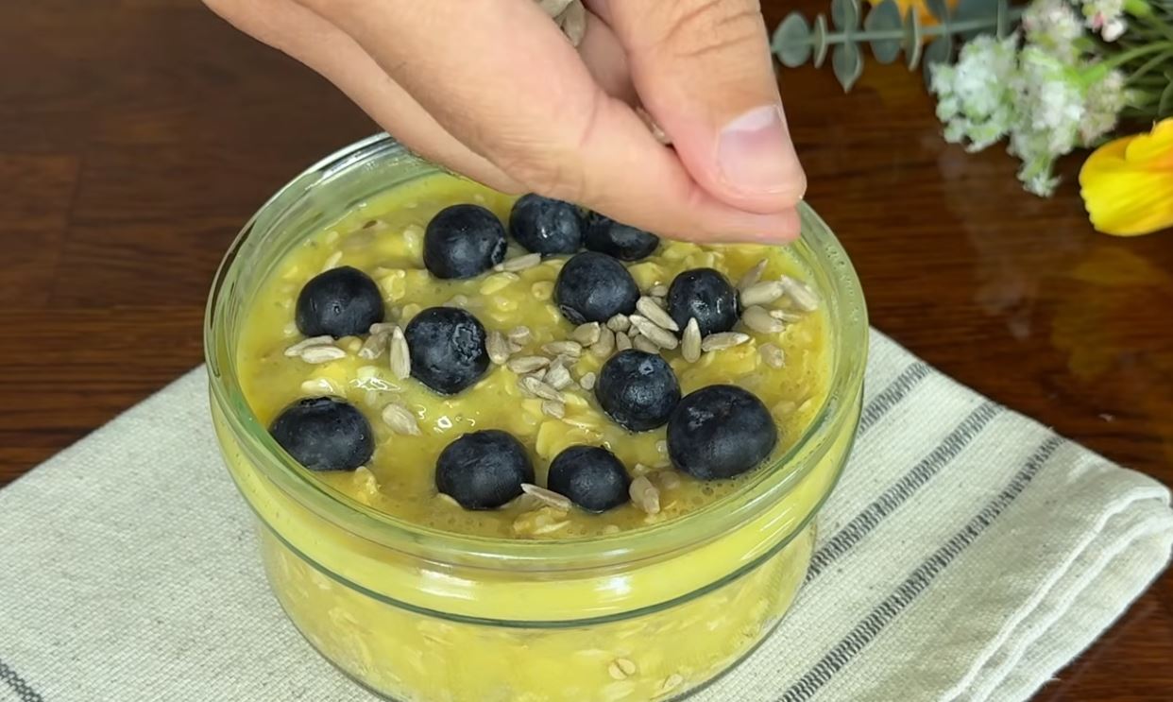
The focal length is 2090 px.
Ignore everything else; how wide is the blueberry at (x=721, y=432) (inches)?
That'd be about 0.7 in.

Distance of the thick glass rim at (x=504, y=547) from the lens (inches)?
12.7 in or so.

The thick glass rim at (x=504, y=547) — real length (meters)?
It's about 0.102 m long.

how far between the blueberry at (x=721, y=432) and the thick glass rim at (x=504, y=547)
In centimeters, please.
Estimated: 4.1 cm.

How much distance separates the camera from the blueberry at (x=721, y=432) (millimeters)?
The depth is 337 mm.

